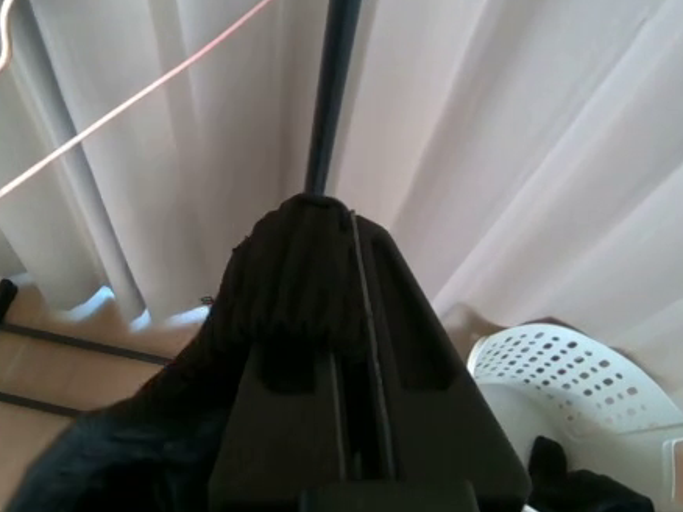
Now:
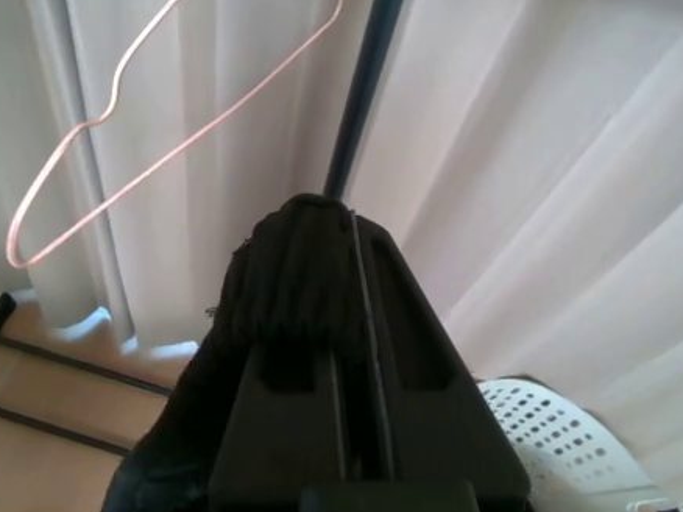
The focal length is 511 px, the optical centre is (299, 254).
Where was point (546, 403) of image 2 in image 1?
[573, 345]
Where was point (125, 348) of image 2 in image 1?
[136, 325]
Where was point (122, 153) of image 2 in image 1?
[94, 122]
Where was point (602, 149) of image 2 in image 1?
[633, 64]
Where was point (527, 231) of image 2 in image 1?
[547, 168]
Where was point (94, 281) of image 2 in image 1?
[92, 261]
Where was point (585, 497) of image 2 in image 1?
[617, 437]
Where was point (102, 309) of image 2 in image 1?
[105, 288]
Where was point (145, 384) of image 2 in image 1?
[162, 360]
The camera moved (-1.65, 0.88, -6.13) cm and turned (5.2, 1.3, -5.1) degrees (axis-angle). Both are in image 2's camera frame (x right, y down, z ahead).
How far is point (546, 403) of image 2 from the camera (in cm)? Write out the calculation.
In image 1: (573, 345)
Lens distortion: small
Corrected for the turn = (573, 345) rotated by (-5.2, -1.3, 5.1) degrees = (553, 416)
Shift in y = 416 - 403 = 13 px
Pixels from centre = 416 - 254 = 162 px
Depth = (focal length * move down - pixels from centre * move ahead) / shift = (511 * 0.88 - 162 * (-6.13)) / 13 = (449.68 - (-993.06)) / 13 = 1442.74 / 13 = 111.0 cm
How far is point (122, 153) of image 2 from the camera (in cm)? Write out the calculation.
In image 1: (94, 122)
Lens distortion: small
Corrected for the turn = (94, 122) rotated by (-5.2, -1.3, 5.1) degrees = (95, 152)
Shift in x = 95 - 122 = -27 px
Pixels from centre = 95 - 299 = -204 px
Depth = (focal length * move right - pixels from centre * move ahead) / shift = (511 * (-1.65) - (-204) * (-6.13)) / (-27) = (-843.15 - 1250.52) / (-27) = -2093.67 / (-27) = 77.5 cm
